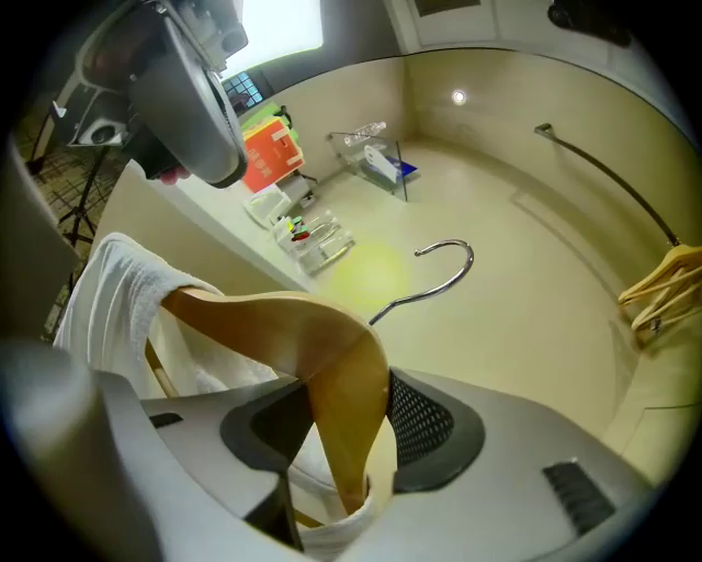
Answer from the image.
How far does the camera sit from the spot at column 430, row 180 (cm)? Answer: 64.5
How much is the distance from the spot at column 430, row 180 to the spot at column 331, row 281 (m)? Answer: 0.633
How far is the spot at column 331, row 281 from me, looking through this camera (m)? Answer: 0.571
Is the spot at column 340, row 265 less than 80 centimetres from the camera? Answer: yes
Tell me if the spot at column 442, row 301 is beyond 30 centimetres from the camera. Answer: yes
